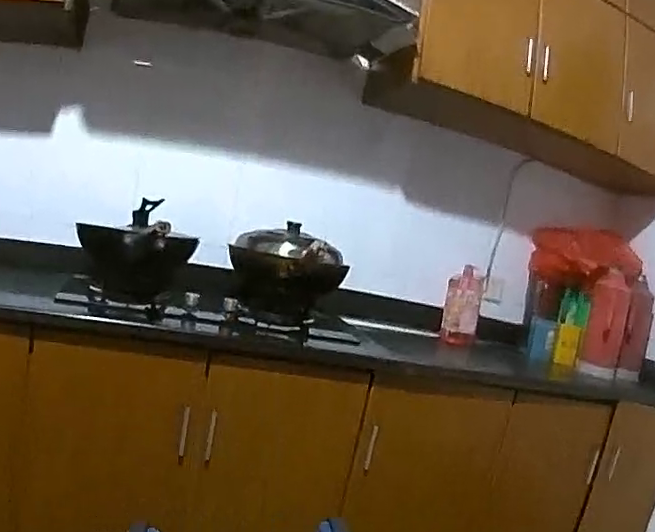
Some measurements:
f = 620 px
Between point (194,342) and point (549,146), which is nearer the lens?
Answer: point (194,342)
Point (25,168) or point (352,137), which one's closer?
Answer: point (25,168)
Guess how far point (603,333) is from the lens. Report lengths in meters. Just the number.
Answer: 1.87
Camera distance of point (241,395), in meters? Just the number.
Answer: 1.31
